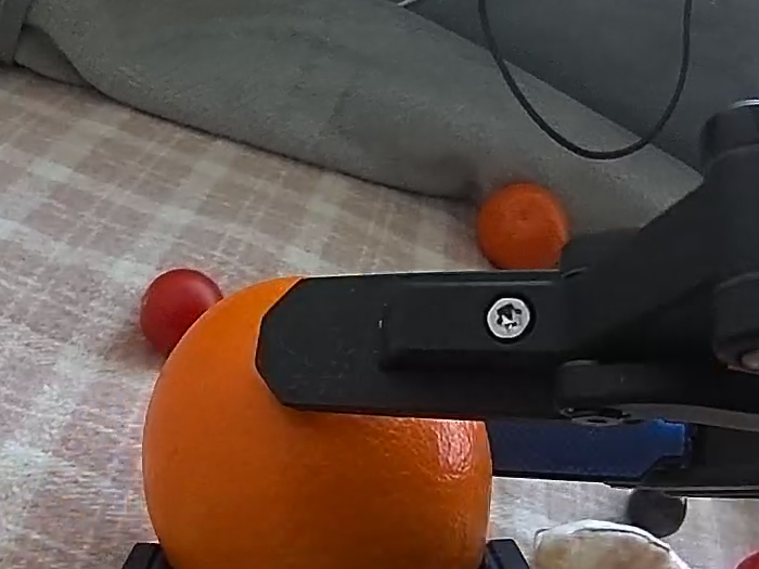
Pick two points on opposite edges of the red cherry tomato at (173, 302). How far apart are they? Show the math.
Actual span: about 2.4 cm
Opposite edges: (143, 334), (202, 273)
Span in pixels = sqrt((202 - 143)^2 + (334 - 273)^2) = 85 px
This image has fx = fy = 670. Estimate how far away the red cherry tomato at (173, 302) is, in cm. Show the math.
Depth = focal length * actual span / span in pixels = 670 * 2.4 / 85 = 18.9 cm
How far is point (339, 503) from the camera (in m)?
0.097
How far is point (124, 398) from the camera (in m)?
0.175
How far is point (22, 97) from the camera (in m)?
0.245
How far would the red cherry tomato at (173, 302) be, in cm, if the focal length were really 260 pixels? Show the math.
Depth = focal length * actual span / span in pixels = 260 * 2.4 / 85 = 7.3 cm
